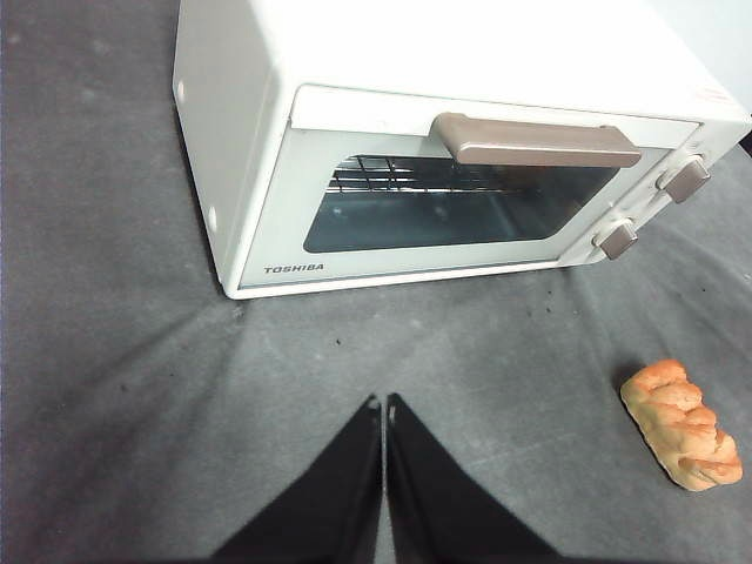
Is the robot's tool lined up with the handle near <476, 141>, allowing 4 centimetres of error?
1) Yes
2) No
2) No
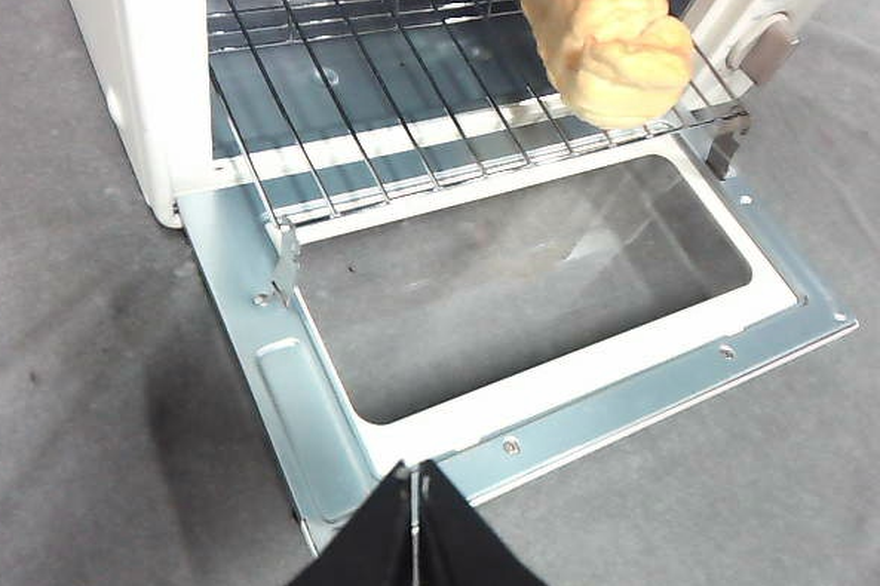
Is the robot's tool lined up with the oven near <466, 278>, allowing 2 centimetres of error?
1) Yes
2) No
2) No
